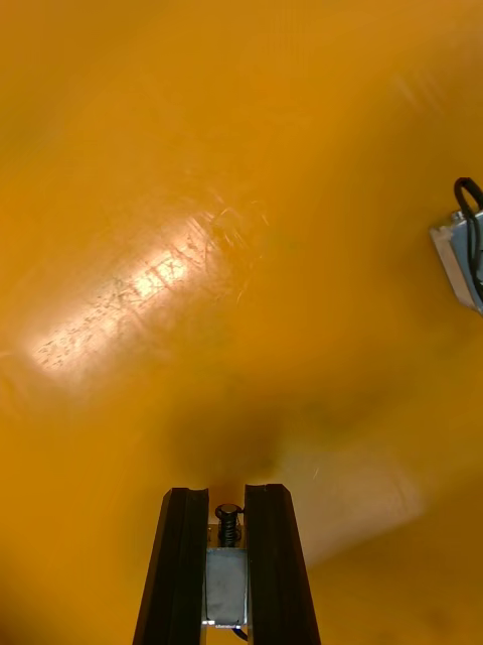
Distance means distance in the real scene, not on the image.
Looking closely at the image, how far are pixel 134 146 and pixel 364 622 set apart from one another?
0.495 feet

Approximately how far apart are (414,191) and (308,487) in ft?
0.271

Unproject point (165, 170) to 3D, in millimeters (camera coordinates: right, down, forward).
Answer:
(-16, -35, 98)

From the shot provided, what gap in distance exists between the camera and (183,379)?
0.109m

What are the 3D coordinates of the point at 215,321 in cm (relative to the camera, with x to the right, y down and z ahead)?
(-0.4, 0.2, 10.4)

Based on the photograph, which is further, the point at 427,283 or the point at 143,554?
the point at 143,554

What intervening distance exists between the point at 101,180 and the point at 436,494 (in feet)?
0.402

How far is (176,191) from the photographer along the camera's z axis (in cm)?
9.9

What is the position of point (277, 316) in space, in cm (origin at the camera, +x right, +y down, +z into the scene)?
(1.2, 0.1, 10.2)

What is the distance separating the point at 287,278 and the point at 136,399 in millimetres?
54

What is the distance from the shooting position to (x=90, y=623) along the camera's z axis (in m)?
0.129

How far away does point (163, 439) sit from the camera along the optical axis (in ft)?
0.370

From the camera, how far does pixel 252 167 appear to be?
0.314 feet

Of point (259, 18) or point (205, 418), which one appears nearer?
point (259, 18)

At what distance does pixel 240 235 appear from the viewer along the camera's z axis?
0.099 meters

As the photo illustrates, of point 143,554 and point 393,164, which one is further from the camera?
point 143,554

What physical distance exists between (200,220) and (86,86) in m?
0.043

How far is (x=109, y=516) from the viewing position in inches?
4.73

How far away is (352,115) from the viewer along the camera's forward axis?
91 millimetres

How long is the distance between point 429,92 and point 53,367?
11.8 centimetres

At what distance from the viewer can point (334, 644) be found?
4.76 inches
